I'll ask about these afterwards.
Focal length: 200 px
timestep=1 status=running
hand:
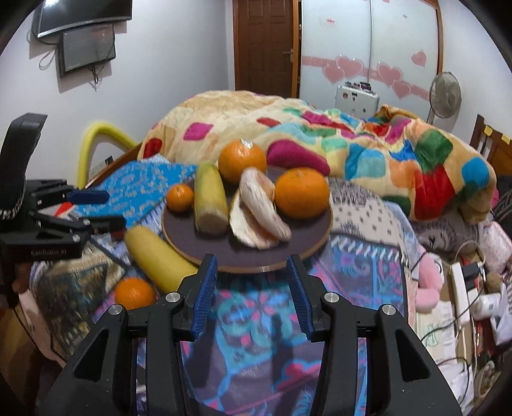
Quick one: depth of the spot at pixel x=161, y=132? 65.2 centimetres
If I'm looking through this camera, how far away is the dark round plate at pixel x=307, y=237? 19.2 centimetres
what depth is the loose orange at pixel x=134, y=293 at 12.6 centimetres
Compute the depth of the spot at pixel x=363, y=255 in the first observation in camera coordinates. 18.4 centimetres
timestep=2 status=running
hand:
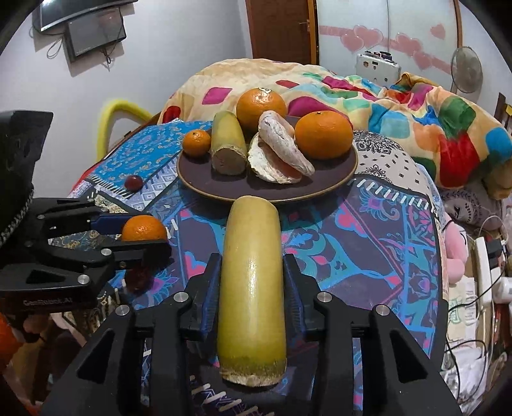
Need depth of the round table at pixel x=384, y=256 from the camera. 12.3 centimetres
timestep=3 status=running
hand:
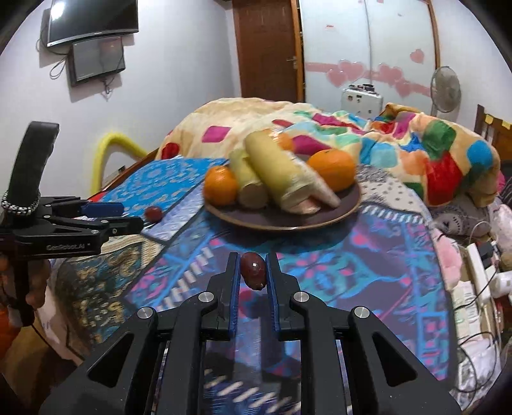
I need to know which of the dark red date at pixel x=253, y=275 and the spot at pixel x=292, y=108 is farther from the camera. the spot at pixel x=292, y=108
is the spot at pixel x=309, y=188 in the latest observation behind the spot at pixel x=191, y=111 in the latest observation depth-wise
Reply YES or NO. NO
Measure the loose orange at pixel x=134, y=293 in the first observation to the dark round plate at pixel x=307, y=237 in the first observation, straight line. 16.6 centimetres
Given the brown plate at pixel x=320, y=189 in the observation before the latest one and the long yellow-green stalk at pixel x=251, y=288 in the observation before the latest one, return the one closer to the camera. the long yellow-green stalk
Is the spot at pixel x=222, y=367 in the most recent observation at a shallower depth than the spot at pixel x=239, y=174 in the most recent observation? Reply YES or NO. YES
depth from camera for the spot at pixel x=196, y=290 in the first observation 8.2 centimetres
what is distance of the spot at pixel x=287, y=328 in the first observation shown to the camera 13.6 centimetres
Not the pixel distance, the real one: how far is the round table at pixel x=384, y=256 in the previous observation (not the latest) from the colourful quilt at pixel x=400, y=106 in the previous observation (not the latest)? 57.0 centimetres
